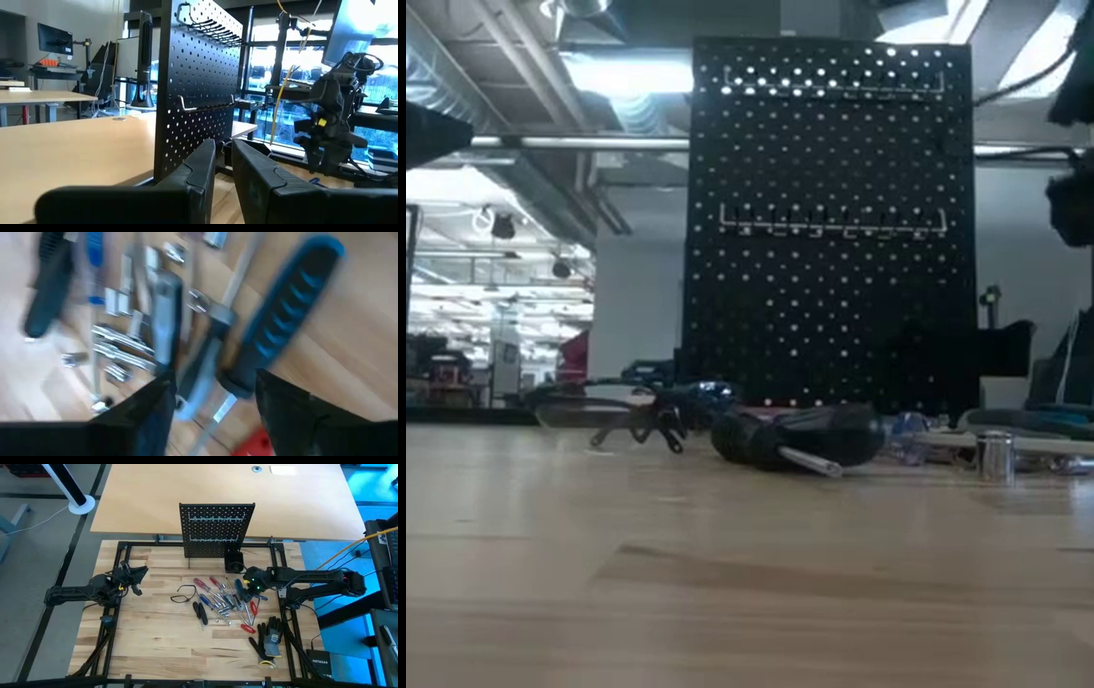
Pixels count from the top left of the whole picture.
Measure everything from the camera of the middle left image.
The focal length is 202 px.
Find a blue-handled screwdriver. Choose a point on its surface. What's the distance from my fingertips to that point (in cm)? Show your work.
Where the fingertips would meet: pixel (217, 376), depth ≈ 10.9 cm
Blue-handled screwdriver: pixel (283, 313), depth ≈ 13.6 cm
Ahead = object depth − fingertip depth = 13.6 − 10.9 = 2.7 cm
Right of the fingertips ≈ 4.7 cm
Down from the fingertips ≈ -3.8 cm
Total distance = √(ahead² + right² + down²) = √(2.7² + 4.7² + (-3.8)²) = 6.6 cm
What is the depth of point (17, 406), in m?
0.294
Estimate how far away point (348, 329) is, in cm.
14.6
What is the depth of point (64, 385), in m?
0.255
